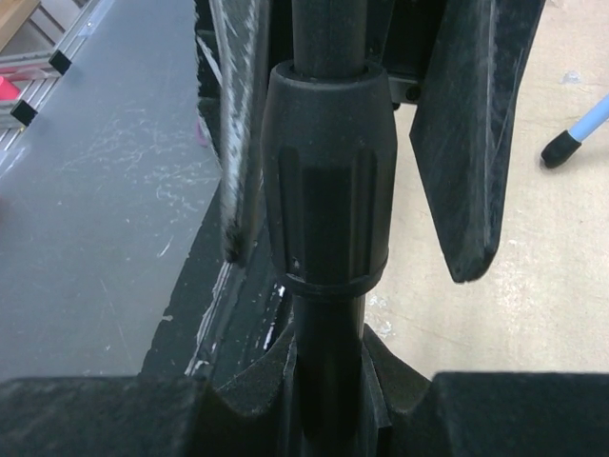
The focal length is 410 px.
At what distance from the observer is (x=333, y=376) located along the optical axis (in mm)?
93

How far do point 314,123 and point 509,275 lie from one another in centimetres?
27.9

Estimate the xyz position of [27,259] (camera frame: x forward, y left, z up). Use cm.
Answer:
(50.3, 32.2, -3.6)

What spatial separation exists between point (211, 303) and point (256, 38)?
0.314m

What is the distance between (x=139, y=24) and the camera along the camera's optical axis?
699 mm

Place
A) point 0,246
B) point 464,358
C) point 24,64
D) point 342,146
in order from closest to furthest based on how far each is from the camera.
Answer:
1. point 342,146
2. point 464,358
3. point 0,246
4. point 24,64

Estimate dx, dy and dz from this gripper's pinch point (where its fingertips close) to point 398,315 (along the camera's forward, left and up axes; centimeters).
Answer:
(16.5, -6.3, -2.9)

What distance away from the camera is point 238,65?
0.085 metres

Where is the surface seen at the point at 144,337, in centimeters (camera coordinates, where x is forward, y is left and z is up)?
(38.3, 14.4, -9.9)

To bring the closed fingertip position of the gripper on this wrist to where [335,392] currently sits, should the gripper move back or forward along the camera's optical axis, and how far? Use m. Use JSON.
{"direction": "back", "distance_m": 0.052}

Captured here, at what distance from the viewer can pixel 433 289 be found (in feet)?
1.016

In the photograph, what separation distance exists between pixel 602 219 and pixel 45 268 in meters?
0.549

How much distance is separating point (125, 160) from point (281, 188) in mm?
511

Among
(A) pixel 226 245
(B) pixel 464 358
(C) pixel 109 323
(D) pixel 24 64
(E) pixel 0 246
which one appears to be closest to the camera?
(A) pixel 226 245

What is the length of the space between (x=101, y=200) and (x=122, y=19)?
0.402m

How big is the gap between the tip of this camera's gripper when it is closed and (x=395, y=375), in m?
0.059

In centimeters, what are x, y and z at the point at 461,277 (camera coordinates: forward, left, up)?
(9.0, -3.5, -1.1)

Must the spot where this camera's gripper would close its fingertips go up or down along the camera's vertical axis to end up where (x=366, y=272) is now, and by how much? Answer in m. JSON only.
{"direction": "up", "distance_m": 0.029}

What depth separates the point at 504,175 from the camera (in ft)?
0.283

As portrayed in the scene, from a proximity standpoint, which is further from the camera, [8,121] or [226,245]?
[8,121]

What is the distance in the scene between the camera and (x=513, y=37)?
0.294 ft

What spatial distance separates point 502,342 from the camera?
0.273m

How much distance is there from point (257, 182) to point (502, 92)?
2.25 inches

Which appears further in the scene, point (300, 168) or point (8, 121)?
point (8, 121)

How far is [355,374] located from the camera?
98 mm

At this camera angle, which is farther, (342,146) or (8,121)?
(8,121)

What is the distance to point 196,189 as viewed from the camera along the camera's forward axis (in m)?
0.452
